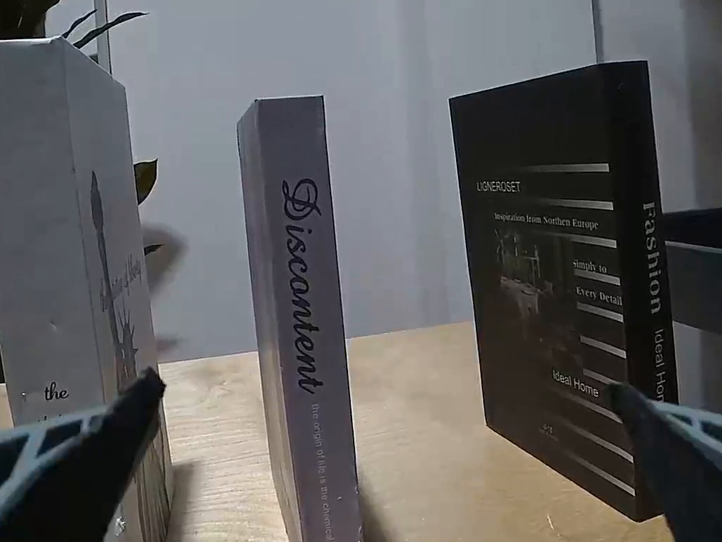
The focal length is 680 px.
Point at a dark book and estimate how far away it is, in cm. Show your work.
Location: (557, 161)
Edges: (547, 77), (593, 493)
Span in pixels = sqrt((593 - 547)^2 + (493 - 77)^2) = 419 px
True span: about 24.7 cm
Distance from the camera = focal length * true span / span in pixels = 680 * 24.7 / 419 = 40.1 cm
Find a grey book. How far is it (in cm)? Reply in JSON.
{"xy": [282, 142], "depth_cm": 29.5}
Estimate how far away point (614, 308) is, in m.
0.36
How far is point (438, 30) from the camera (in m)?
1.74
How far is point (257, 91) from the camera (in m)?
1.81
